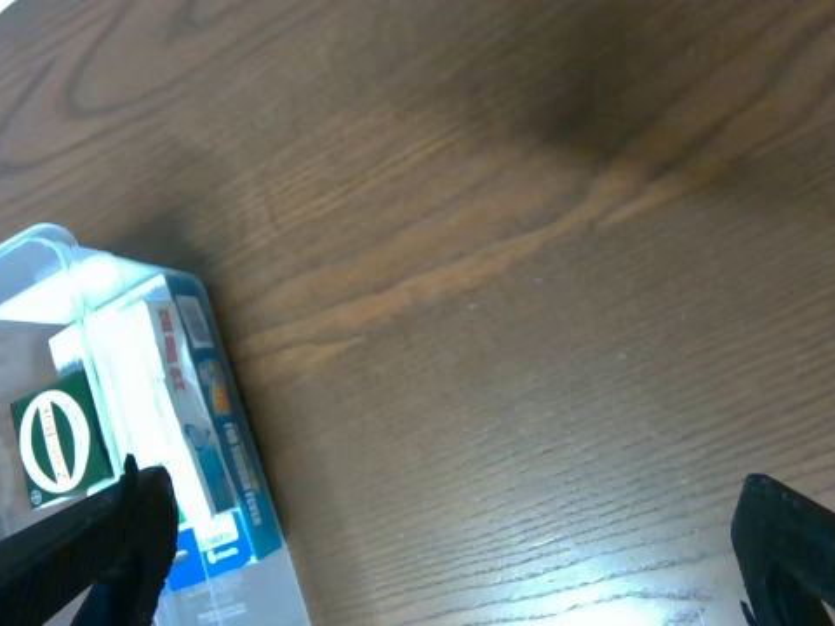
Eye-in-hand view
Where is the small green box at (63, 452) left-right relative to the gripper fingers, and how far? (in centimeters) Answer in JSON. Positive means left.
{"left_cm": 21.4}
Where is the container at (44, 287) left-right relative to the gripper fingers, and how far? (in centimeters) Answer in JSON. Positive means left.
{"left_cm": 22.2}
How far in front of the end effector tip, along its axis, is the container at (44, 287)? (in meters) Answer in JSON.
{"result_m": 0.206}
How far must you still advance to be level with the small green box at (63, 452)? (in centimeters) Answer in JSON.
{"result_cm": 17.2}
